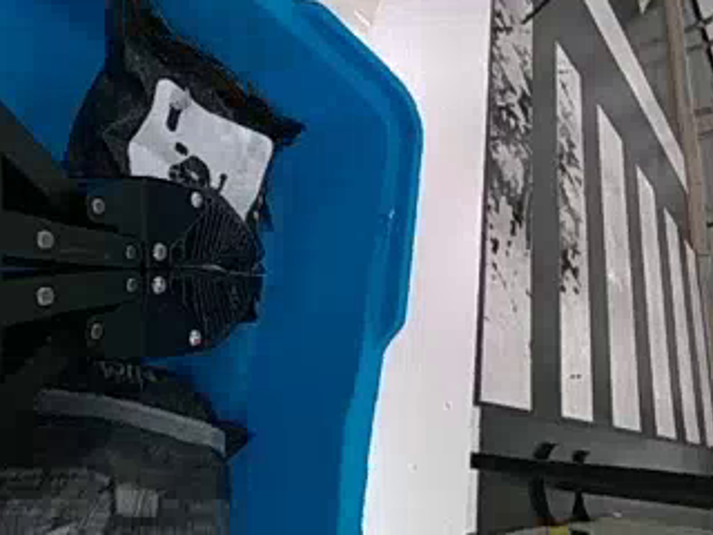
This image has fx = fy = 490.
Prompt: what is distance of point (264, 302) to the camera
Response: About 23.5 cm

Prompt: Which of point (268, 431) or point (112, 400) is the shorter distance from the camera?
Response: Point (112, 400)

Prompt: What's the distance from my viewpoint to point (466, 81)?
Response: About 43.7 cm

Prompt: At what distance from the camera does point (402, 203) appear?
Response: About 22.4 cm

Prompt: Please tell me the depth of point (640, 440) as seen from the camera.
Response: About 286.0 cm

